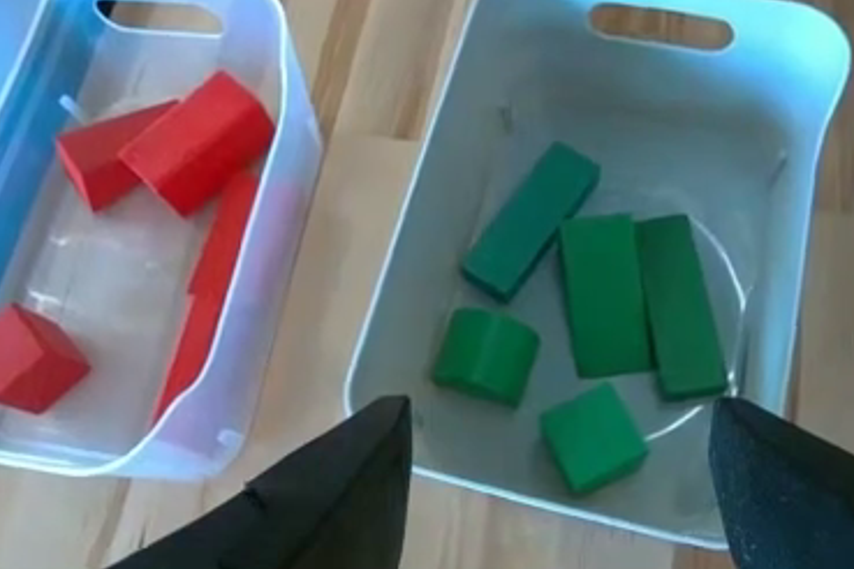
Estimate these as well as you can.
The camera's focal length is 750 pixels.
Measuring how far the red cube at <24, 357> is from the green block at <558, 183>, with the tape's end hooked on the green block at <558, 183>, which way does the tape run across the photo: left or right? left
Which is safer from a crop that removes the top part of the photo, the green block at <558, 183> or the red cube at <24, 357>? the red cube
If the photo is trimmed a little at a time from the top, which of the red cube at <24, 357> or the green block at <558, 183> gets cut off first? the green block
Sweeping your eyes right to left across the picture, which one do you see second, the green block at <558, 183> or the red cube at <24, 357>? the red cube
